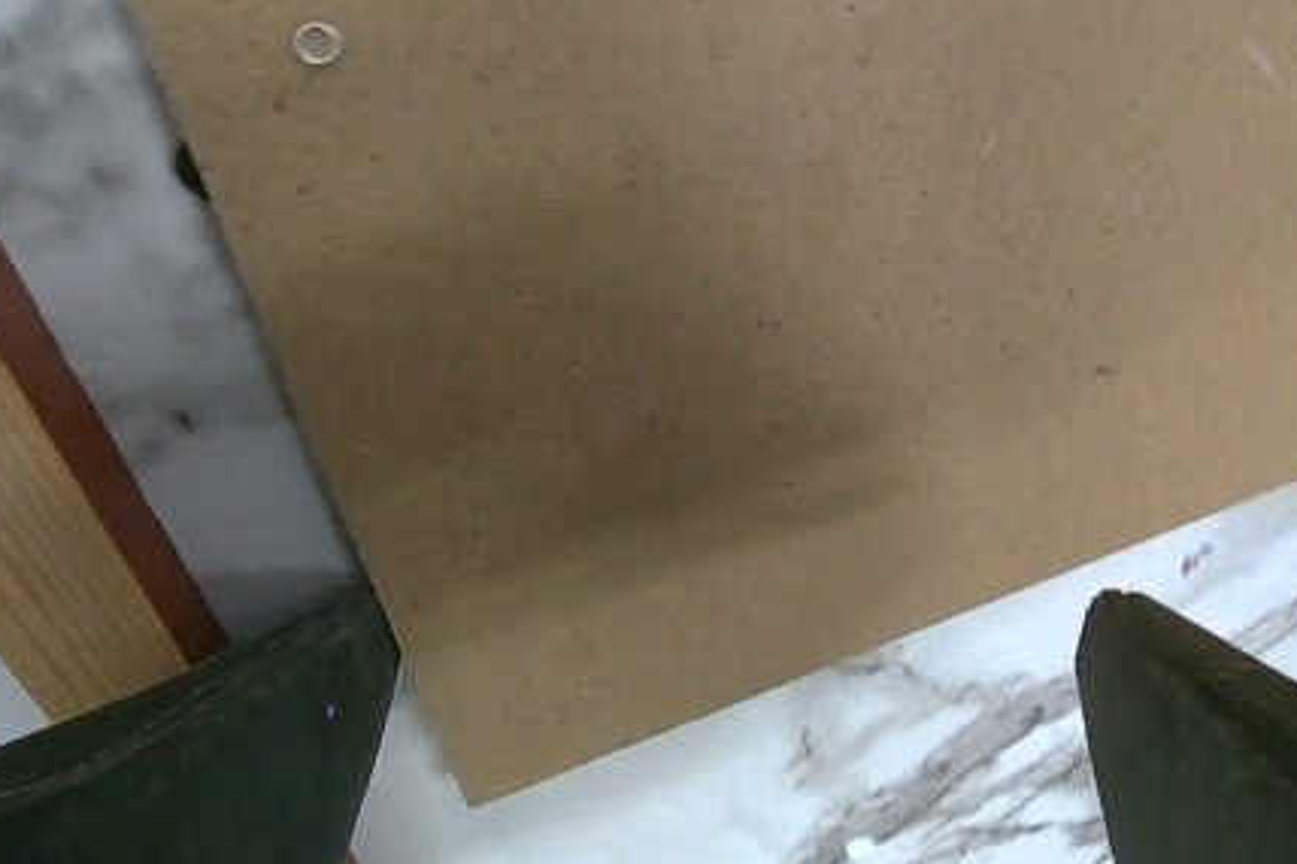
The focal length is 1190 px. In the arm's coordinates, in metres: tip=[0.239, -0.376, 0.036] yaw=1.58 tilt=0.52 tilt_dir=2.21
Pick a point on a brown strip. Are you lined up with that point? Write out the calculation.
Brown strip: pixel (43, 365)
Going straight down, the gripper lands at: (688, 545)
Error right in the image ≈ -0.067 m
Error up in the image ≈ 0.041 m
Image right, in the arm's axes = (cos(yaw), sin(yaw)) = (cos(1.58), sin(1.58)) = (-0.009, 1.000)
Image up, in the arm's axes = (-sin(yaw), cos(yaw)) = (-1.000, -0.009)
Move = error right × image right + error up × image up = -0.067 × (-0.009, 1.000) + 0.041 × (-1.000, -0.009) = (-0.040, -0.067) m
Goal = tip + move = (0.239, -0.376) + (-0.040, -0.067) = (0.199, -0.443) m
Distance to move = √((-0.040)² + (-0.067)²) = 0.078 m
Lined up (within 0.02 m)? 0.078 ≥ 0.02, so no
